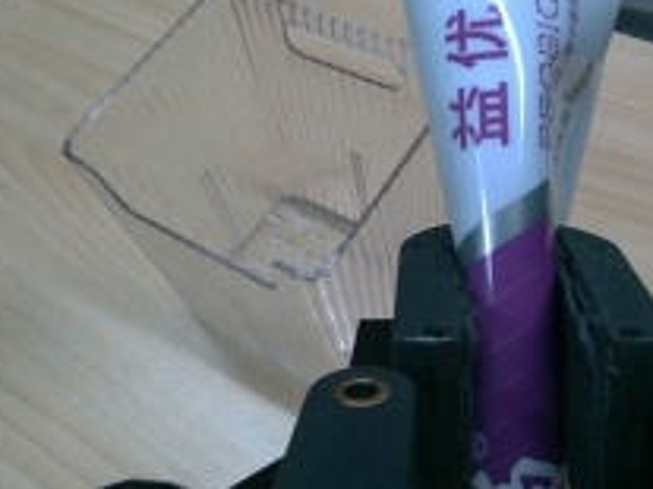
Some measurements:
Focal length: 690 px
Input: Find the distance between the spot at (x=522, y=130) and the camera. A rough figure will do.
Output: 3 inches
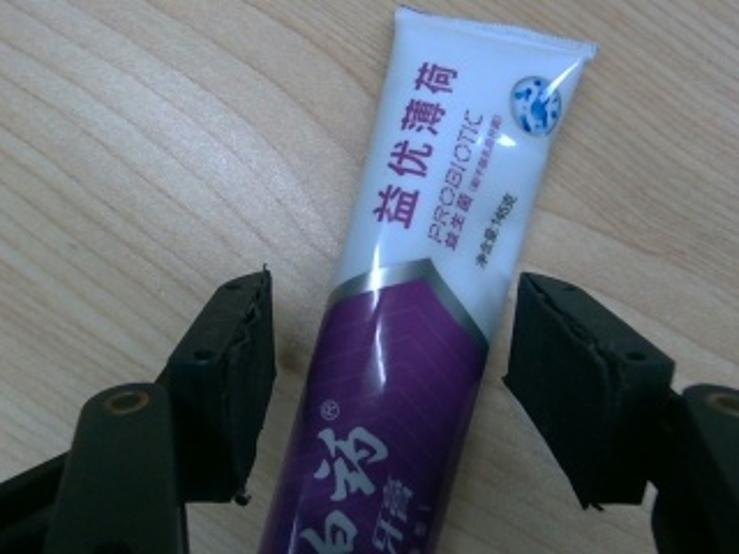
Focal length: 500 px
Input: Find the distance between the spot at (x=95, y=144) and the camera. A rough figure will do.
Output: 5 inches
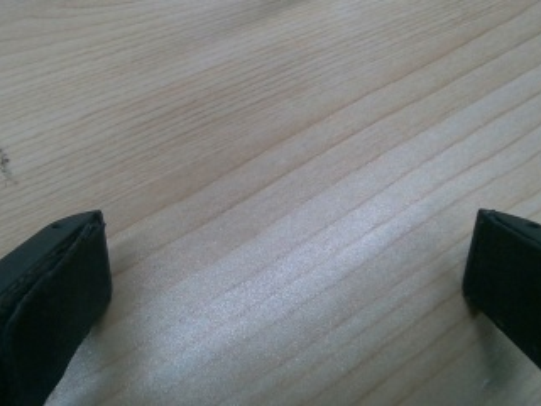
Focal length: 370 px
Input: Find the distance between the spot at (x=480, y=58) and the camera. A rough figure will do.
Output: 6 inches
